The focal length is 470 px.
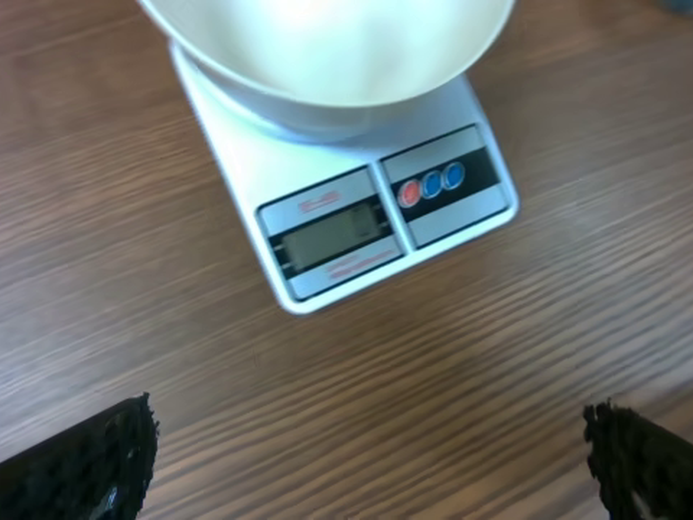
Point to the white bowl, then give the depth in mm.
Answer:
(340, 58), 252 mm

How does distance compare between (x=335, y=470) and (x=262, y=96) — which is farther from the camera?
(x=335, y=470)

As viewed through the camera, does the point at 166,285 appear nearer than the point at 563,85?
Yes

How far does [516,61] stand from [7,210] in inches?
12.42

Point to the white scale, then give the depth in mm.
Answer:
(352, 230), 258 mm

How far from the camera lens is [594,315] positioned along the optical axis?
29.0 centimetres

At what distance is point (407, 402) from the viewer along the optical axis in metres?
0.268

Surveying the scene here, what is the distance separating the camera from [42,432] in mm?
244

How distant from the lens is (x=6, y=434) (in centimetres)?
24.2

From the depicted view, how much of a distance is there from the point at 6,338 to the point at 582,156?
35.4 centimetres

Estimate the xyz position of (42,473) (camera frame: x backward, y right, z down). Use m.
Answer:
(-0.069, -0.043, 0.030)

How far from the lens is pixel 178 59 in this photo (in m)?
0.261

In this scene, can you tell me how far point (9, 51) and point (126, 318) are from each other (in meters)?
0.161

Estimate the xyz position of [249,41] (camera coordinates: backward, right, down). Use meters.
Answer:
(-0.246, -0.050, -0.113)

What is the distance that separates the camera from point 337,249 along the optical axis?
0.256 metres

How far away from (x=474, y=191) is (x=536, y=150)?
67 millimetres

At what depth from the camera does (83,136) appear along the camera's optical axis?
26.8 cm

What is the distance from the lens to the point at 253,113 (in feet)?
0.746

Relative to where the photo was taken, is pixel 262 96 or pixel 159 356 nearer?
pixel 262 96
